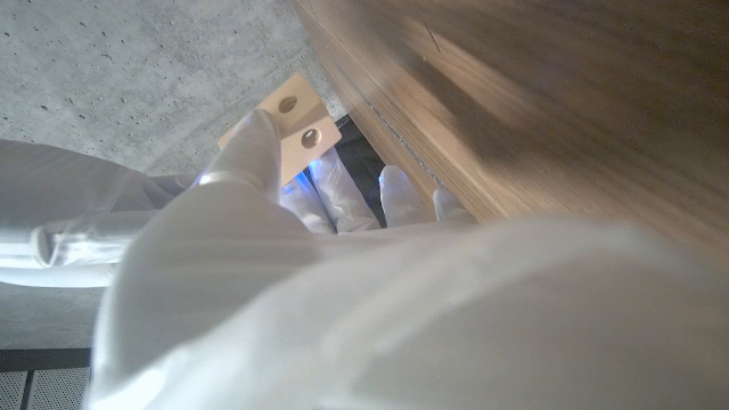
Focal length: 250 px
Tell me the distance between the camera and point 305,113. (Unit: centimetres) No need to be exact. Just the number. 16
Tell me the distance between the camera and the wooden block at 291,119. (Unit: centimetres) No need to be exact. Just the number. 16
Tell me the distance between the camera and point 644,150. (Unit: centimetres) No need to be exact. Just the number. 9
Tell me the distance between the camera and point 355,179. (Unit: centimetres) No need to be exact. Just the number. 73
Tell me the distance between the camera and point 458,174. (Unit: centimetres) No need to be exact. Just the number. 27
